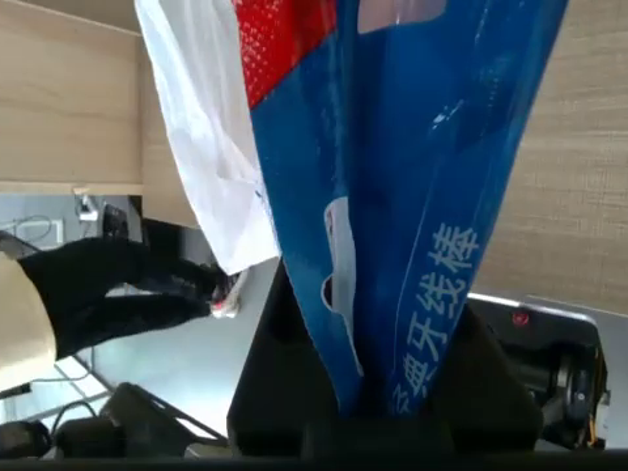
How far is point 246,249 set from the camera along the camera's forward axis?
0.404 meters

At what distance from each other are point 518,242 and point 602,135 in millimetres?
100

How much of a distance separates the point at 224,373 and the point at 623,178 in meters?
1.915

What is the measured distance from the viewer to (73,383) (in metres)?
2.894

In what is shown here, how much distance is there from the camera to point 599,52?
31.0 centimetres

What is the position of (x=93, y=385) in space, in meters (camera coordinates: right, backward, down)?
(-1.494, -2.888, 1.018)

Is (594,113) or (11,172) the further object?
(11,172)

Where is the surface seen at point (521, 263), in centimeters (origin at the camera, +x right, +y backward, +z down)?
(17.3, -35.4, 2.3)

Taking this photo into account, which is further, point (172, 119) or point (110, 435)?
point (110, 435)

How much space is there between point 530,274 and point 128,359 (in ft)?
9.066

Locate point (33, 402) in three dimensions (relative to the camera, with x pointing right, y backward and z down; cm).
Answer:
(-179.0, -270.9, 106.6)

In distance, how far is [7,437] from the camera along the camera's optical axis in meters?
0.547

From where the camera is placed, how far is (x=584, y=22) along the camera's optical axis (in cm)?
31.6

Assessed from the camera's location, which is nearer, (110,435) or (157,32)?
(157,32)

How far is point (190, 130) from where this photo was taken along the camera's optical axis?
0.435 metres

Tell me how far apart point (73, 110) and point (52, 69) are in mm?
68

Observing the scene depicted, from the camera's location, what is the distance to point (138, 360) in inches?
101.30

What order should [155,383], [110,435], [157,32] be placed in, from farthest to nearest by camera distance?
[155,383] → [110,435] → [157,32]

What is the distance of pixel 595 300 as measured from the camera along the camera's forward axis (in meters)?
0.318

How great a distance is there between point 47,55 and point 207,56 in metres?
0.418

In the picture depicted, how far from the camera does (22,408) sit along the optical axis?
265.7 centimetres

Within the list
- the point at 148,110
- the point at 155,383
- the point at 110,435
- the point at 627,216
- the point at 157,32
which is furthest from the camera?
the point at 155,383

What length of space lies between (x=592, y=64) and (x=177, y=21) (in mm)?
355
